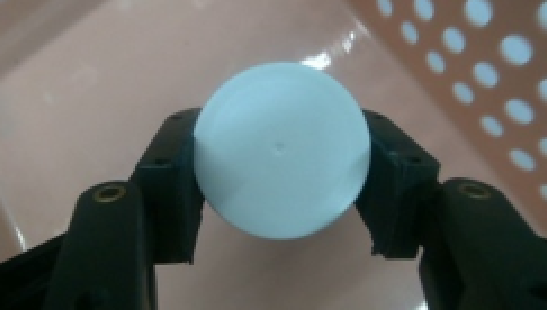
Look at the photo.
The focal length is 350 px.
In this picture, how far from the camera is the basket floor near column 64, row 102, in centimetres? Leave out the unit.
16.8
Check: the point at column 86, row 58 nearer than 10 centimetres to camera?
no
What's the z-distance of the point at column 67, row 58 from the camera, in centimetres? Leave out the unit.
17.2
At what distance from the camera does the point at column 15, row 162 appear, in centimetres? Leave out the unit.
16.4
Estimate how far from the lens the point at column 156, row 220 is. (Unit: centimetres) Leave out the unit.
6.9
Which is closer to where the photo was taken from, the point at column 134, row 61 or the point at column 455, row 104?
point at column 455, row 104
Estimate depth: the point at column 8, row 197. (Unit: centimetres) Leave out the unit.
16.1
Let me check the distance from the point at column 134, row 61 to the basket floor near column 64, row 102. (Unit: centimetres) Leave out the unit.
4.1
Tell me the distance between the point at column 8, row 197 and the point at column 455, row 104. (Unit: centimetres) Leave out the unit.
20.5
